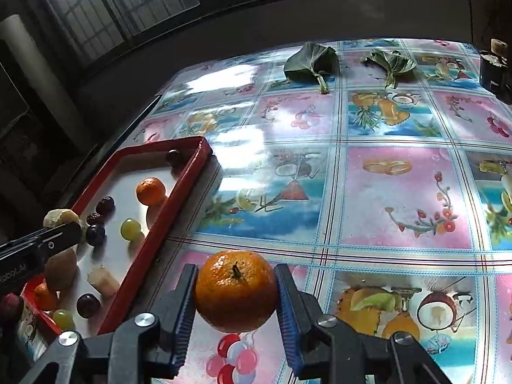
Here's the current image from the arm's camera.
Q1. If the wrist camera were aimed at the green grape at pixel column 130, row 228, which way should it pan to aim at the tangerine at pixel column 236, row 287, right or left?
A1. Right.

Q2. If a sensor reports each object's distance from the lens in meters, which reading would be higher, the tangerine at pixel column 236, row 287 or the green grape at pixel column 130, row 228?
A2. The green grape.

Q3. Suppose someone exchanges the positions of the tangerine at pixel column 236, row 287 and the green grape at pixel column 130, row 228; where would the tangerine at pixel column 236, row 287 sit relative to the green grape at pixel column 130, row 228 in the photo, left or right?
A3. Left.

